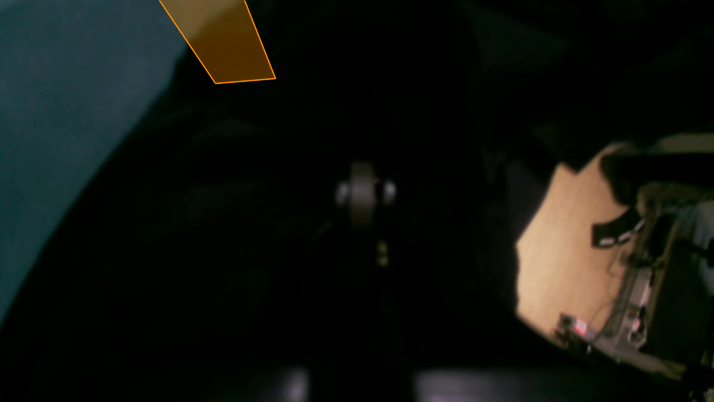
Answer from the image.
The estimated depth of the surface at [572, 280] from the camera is 4.0 ft.
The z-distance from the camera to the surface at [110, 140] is 0.3 ft.
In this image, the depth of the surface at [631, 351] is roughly 4.1 ft.
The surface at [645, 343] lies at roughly 4.3 ft from the camera.
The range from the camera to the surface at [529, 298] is 3.8 ft.
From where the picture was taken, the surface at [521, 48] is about 0.4 ft away.
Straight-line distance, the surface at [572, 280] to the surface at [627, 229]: 1.1 ft.
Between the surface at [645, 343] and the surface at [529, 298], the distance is 2.3 ft.
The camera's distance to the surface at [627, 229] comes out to 4.2 ft.
